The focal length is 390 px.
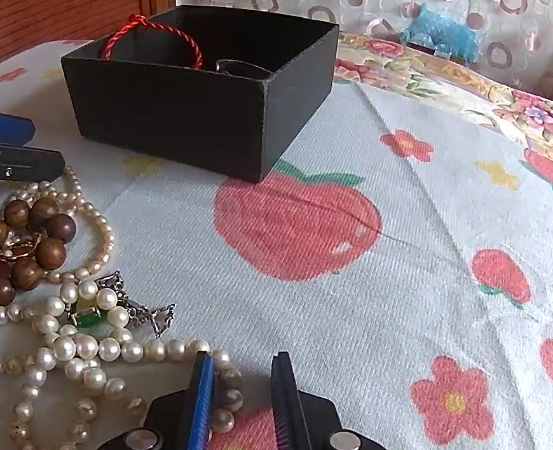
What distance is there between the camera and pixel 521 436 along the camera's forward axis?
110 mm

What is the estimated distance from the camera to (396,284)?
0.158 metres

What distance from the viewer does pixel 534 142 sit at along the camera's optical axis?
914 mm

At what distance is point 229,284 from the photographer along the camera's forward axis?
0.151 metres

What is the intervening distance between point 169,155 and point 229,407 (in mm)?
139

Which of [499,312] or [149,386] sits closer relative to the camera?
[149,386]

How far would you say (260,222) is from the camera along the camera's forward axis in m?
0.177

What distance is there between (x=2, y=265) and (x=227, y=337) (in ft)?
0.328

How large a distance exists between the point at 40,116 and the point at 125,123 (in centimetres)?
10.9

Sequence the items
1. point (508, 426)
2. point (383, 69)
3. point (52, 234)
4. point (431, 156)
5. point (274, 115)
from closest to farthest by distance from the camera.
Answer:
point (508, 426) < point (52, 234) < point (274, 115) < point (431, 156) < point (383, 69)

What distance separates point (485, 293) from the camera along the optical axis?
0.158m

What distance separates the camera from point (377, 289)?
155 mm

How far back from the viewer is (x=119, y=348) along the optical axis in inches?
4.79

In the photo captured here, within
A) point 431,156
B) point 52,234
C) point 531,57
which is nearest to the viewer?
point 52,234

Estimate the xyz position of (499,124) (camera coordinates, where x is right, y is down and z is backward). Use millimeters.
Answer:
(627, -296, -950)

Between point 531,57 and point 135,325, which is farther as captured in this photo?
point 531,57

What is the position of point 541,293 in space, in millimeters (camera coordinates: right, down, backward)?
(133, 29, -160)

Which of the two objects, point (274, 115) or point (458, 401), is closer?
point (458, 401)

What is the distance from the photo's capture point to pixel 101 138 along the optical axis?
21.7 cm

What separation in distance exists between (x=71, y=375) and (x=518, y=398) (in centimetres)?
16.7

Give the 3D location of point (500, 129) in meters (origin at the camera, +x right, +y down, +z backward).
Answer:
(0.618, -0.276, -0.931)

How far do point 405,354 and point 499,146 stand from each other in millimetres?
206

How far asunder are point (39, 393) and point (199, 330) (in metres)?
0.064
